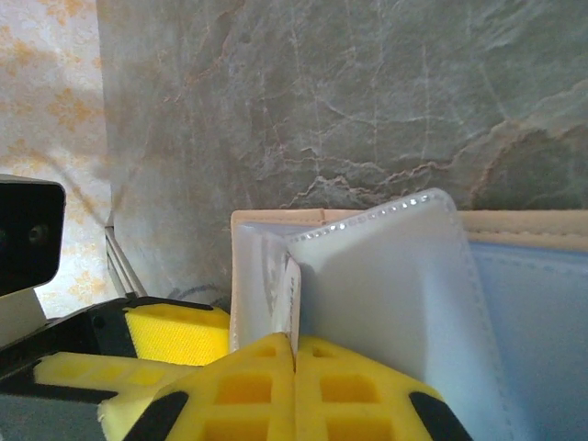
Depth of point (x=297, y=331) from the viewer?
9 centimeters
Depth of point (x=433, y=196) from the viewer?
7 centimeters
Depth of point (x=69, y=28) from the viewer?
49 centimeters
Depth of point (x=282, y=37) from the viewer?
11 centimeters
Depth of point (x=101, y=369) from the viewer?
11 centimeters
